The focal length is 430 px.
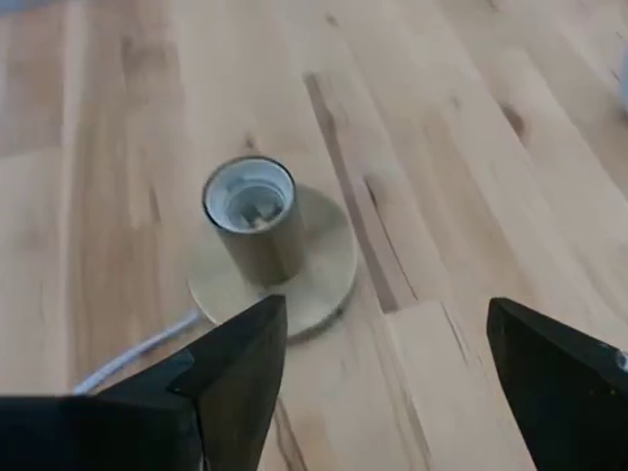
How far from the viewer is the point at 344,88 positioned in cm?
31.7

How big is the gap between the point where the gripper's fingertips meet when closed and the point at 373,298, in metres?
0.13

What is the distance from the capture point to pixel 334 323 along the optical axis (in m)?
0.23

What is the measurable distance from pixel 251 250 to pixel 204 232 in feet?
0.24

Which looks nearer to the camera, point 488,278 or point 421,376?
point 421,376

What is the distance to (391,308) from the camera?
235mm

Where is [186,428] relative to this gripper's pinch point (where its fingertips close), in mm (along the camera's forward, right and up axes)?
(-53, -36, -5)

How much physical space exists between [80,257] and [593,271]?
30.6 centimetres

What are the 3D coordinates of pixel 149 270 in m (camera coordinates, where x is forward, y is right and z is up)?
(0.257, -0.096, -0.020)

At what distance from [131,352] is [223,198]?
108 millimetres

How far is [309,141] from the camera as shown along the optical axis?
295 mm

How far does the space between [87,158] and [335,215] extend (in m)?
0.17

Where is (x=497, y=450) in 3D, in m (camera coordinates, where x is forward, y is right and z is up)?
(0.198, 0.090, -0.105)

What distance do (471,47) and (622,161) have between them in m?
0.14

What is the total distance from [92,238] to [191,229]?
6.1cm

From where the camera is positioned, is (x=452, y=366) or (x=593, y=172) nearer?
(x=452, y=366)

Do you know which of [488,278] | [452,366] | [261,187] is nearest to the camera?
[261,187]

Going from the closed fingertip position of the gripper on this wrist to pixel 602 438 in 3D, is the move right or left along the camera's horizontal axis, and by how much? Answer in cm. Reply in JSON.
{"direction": "right", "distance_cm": 2.5}

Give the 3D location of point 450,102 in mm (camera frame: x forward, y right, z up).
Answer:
(303, 100, 97)

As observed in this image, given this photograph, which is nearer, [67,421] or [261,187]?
[67,421]

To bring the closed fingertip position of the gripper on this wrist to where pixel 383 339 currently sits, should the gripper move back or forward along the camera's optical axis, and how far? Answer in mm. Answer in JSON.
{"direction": "forward", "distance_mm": 120}

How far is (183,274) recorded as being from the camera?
255 mm

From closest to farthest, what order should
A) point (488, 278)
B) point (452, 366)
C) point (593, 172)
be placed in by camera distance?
point (452, 366), point (488, 278), point (593, 172)

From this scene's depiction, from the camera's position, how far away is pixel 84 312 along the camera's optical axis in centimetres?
24.8

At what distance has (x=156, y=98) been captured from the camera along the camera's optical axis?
0.32 metres

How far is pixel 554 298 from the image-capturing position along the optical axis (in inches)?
9.06

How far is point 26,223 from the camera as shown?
0.914ft
